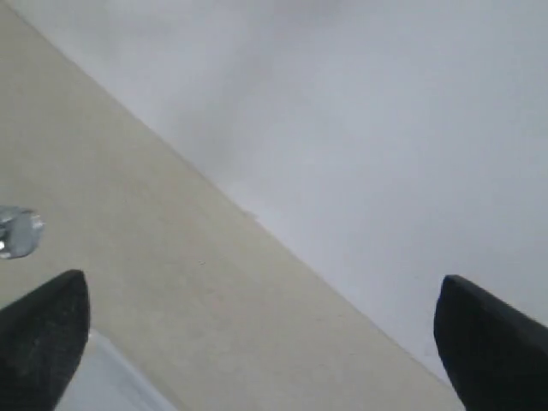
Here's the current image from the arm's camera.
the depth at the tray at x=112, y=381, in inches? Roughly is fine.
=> 14
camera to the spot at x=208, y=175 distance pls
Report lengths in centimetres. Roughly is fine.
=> 59
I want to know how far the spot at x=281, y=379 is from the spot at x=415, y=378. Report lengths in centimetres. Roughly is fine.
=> 21
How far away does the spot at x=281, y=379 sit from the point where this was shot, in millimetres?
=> 454
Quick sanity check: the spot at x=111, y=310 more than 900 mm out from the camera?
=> Nope
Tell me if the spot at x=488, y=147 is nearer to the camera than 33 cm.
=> Nope
